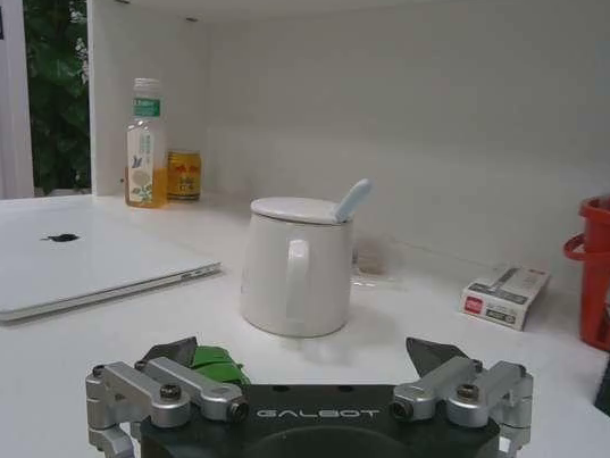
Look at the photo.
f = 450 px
What's nearer the camera in this picture, point x=280, y=124 or point x=43, y=393? -> point x=43, y=393
Measured from the camera, is point x=425, y=311 farther than point x=194, y=63? Reply YES or NO. -> NO
Give me the depth of point x=193, y=230. -> about 61.8 cm
